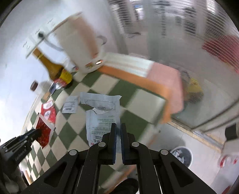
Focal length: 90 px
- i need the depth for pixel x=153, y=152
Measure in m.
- 0.068 m.
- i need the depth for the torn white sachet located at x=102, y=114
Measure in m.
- 0.133 m.
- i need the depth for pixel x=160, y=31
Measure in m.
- 0.289 m.
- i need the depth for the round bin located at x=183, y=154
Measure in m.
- 0.568 m.
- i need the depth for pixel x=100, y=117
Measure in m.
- 0.133 m.
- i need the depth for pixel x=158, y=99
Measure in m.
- 0.226 m.
